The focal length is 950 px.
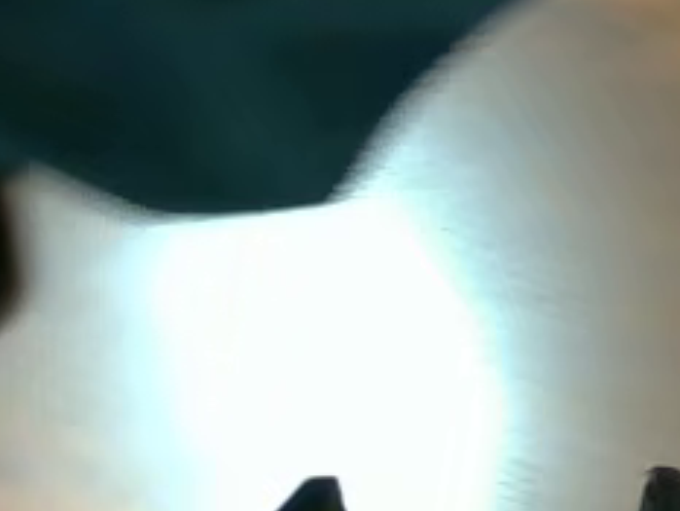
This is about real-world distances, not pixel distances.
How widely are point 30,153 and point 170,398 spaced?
0.075 meters

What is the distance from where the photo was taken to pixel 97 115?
242 millimetres

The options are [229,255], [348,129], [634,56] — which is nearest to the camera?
[634,56]

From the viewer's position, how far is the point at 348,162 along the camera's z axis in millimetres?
230

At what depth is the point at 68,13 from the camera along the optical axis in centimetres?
23.5

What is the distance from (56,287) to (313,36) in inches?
4.03

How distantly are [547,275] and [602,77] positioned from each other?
5.1 centimetres

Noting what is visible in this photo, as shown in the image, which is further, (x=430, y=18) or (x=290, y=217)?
(x=290, y=217)

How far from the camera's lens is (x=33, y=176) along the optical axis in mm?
257

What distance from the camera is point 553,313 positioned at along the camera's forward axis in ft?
0.759

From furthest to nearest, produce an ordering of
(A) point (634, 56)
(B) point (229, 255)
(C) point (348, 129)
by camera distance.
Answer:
(B) point (229, 255) > (C) point (348, 129) > (A) point (634, 56)

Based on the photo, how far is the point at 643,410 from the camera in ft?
0.770

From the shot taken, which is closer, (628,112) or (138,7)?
(628,112)

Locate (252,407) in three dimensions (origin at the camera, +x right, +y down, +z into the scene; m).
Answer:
(-0.022, 0.041, 0.266)

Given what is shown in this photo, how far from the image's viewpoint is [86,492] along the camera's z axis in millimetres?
294

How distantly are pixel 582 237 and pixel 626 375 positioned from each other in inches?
1.52

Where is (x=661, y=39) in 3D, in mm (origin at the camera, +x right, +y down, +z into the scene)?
(71, -48, 199)

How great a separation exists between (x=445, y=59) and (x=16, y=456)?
175 millimetres

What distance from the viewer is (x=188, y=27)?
0.747 ft

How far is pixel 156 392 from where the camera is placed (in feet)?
0.895

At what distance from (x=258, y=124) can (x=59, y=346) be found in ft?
0.297

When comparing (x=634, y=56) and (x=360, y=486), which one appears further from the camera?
(x=360, y=486)

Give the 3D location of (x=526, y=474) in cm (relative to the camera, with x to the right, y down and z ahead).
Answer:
(5.0, 5.8, 25.1)
